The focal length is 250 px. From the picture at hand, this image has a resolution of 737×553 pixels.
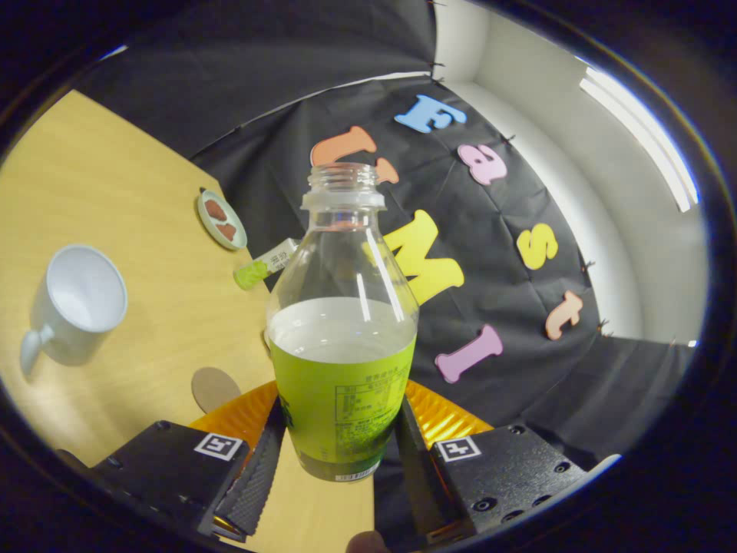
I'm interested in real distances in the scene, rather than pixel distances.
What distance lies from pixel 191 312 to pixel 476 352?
92.7 cm

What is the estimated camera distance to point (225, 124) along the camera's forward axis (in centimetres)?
68.8

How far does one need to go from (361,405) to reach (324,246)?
0.248ft

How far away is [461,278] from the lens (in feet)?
2.875

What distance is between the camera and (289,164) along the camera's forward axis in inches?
30.95

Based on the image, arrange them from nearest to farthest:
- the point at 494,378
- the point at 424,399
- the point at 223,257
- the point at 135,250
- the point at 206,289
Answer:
the point at 424,399
the point at 135,250
the point at 206,289
the point at 223,257
the point at 494,378

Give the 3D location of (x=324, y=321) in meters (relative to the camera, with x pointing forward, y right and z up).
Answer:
(0.085, -0.015, -0.018)

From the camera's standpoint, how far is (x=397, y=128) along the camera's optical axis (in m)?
0.859

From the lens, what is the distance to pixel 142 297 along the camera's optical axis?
247 mm

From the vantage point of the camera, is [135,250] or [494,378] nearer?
[135,250]

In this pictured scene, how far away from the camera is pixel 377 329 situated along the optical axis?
88 millimetres

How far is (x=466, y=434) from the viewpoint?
0.256ft

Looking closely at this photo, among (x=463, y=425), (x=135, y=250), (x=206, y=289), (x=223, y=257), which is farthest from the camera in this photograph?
(x=223, y=257)

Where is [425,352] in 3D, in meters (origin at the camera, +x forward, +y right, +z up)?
(0.852, 0.214, -0.318)

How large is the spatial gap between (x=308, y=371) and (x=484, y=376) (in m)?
0.997

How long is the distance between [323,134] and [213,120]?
0.469 metres

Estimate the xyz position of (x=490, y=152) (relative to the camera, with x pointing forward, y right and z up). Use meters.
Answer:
(0.898, 0.583, 0.654)

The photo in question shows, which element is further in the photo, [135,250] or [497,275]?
[497,275]

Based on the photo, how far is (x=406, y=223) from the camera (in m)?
0.854

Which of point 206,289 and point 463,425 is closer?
point 463,425

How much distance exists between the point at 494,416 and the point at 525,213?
3.356 feet

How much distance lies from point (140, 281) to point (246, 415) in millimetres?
343

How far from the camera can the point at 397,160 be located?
0.857 metres
